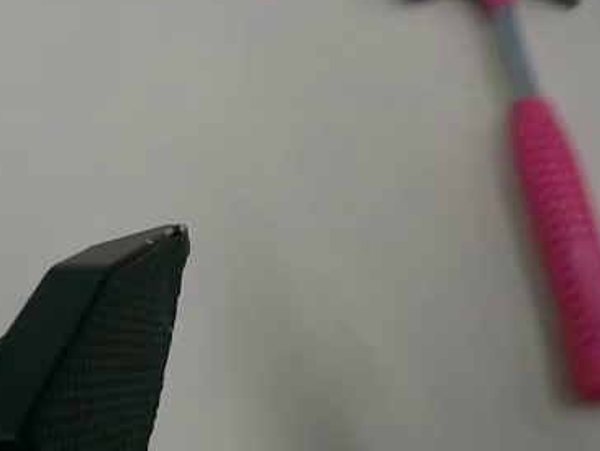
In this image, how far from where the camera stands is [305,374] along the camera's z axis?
0.615ft

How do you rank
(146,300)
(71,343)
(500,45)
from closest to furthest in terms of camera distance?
(71,343)
(146,300)
(500,45)

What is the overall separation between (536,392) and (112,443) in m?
0.140

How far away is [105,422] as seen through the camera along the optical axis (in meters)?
0.073

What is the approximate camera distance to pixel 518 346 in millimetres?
187

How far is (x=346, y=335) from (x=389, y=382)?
0.061 feet

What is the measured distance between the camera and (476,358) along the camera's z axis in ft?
0.613

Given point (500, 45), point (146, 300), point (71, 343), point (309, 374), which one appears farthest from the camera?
point (500, 45)

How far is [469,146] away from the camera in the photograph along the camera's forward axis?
219 millimetres

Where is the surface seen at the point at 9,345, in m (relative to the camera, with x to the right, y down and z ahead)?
(-0.029, 0.012, 0.066)

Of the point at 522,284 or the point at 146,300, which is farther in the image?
the point at 522,284

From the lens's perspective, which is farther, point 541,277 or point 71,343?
point 541,277

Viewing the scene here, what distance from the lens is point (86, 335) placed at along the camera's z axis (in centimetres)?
6.8

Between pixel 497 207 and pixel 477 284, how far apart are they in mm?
28

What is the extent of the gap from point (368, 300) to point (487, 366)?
0.132ft

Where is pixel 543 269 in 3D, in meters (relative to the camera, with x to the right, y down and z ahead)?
(0.075, 0.014, 0.193)

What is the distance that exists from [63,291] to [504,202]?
6.47 inches

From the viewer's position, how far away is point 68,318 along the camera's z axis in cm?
6.8

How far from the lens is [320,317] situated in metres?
0.194

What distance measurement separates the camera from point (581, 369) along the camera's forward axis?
17.0 centimetres

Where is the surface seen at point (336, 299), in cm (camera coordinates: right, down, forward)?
(1.1, 2.2, 19.7)

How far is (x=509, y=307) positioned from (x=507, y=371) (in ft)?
0.064
